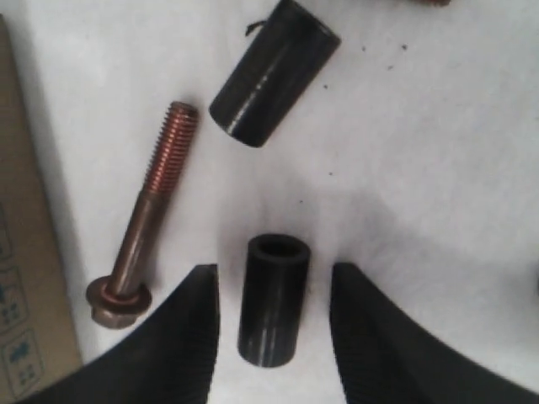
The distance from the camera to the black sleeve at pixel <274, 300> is 110 mm.
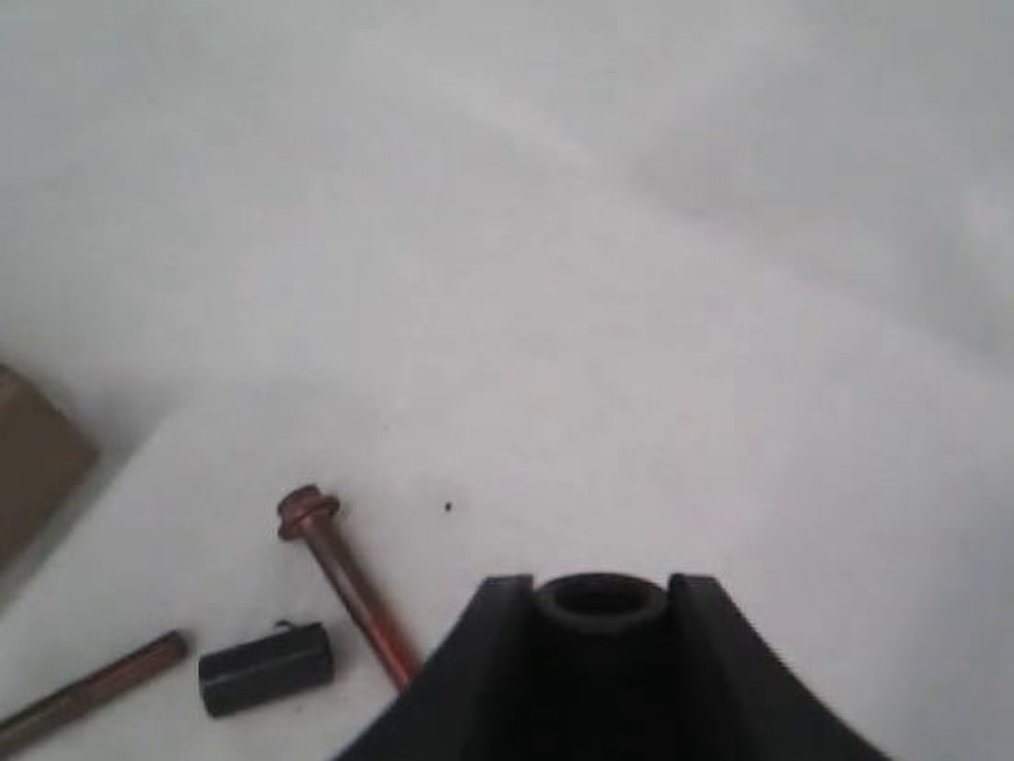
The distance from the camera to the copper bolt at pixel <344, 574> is 269 mm.
